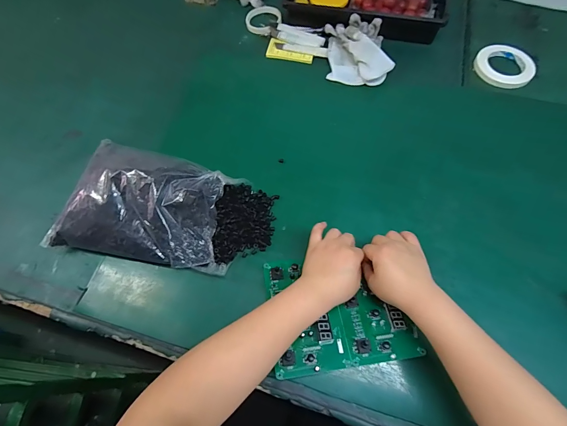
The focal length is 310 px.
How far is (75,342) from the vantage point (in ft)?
3.693

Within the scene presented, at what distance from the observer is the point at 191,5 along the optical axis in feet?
2.712

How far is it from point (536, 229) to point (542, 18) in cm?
59.9

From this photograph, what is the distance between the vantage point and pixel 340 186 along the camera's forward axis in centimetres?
57.9

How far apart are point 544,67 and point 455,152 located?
31.9 cm

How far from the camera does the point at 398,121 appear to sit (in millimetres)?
653

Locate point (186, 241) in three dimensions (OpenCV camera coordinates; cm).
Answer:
(-14.8, 4.3, 47.1)

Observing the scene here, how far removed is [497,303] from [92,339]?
50.20 inches

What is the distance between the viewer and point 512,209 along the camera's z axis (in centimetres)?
52.4

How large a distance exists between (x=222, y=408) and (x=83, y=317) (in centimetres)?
29.4

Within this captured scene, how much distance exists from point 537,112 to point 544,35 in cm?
29.7

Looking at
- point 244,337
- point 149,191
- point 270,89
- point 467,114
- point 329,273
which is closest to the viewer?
point 244,337

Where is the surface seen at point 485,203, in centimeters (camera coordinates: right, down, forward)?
(35.1, -1.6, 53.7)

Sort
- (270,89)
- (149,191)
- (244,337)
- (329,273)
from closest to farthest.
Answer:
(244,337) → (329,273) → (149,191) → (270,89)

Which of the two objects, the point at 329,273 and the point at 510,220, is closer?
the point at 329,273

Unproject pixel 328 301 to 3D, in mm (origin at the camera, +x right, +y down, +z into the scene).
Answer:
(57, 112, 392)

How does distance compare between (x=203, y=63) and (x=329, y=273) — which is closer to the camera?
(x=329, y=273)

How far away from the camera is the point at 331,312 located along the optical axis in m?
0.443

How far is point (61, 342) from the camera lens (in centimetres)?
112.0

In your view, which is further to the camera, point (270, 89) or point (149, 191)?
point (270, 89)

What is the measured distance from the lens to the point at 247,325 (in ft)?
1.177

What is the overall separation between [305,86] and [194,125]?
0.265 meters

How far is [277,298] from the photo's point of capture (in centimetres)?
38.7
